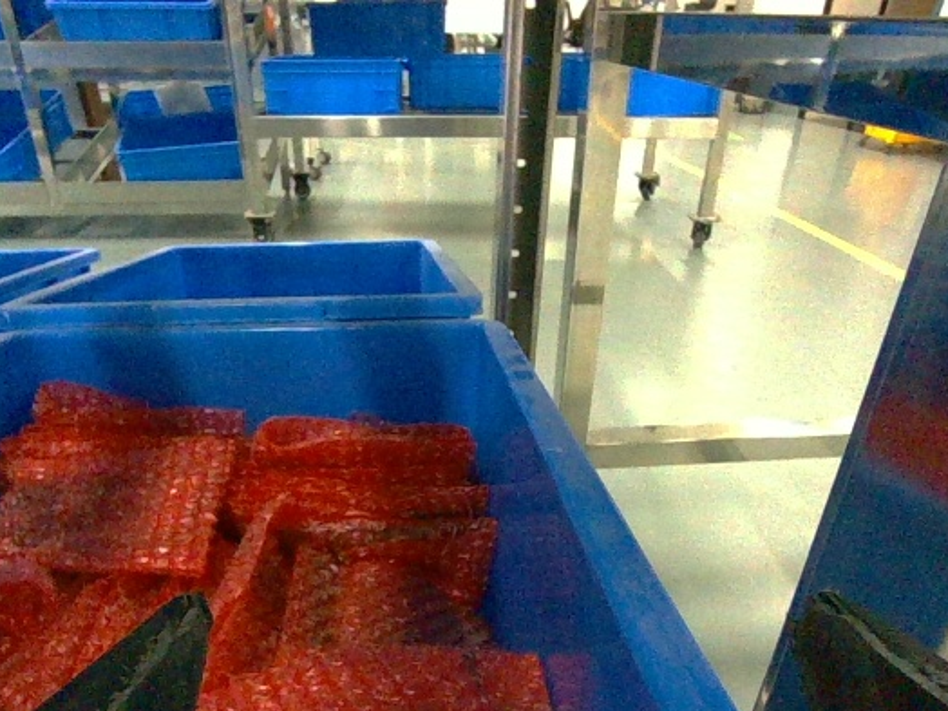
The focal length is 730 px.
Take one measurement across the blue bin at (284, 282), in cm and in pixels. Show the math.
Actual span ≈ 34.7 cm
Endpoints: (48, 288), (466, 278)
Span in pixels = √((466 − 48)² + (288 − 278)²) = 418 px
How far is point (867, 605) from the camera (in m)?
0.197
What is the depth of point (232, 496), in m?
0.413
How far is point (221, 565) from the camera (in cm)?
37.1
